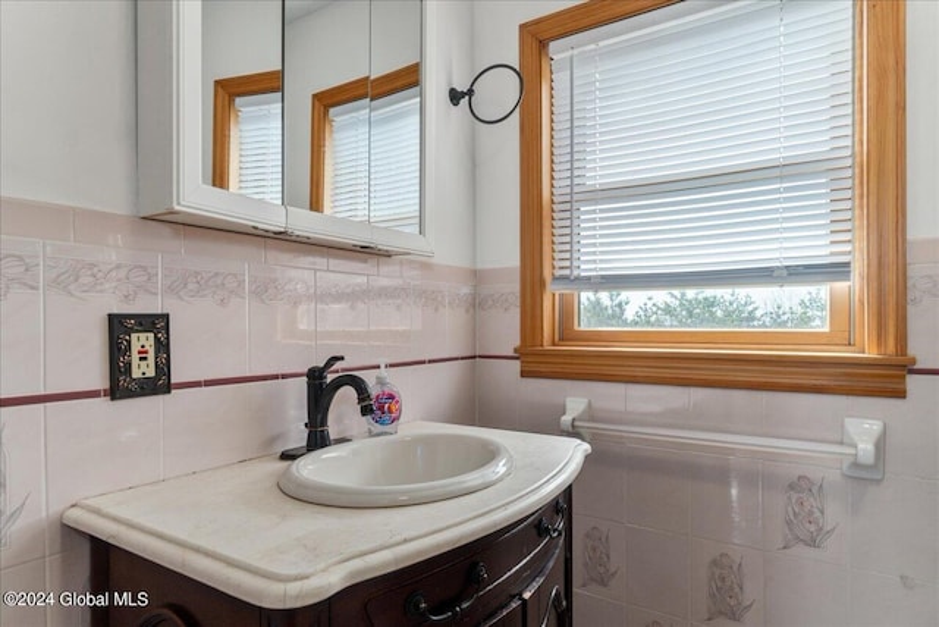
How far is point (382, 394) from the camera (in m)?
1.34
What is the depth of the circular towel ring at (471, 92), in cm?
177.7
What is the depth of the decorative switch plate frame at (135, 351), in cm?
94.1
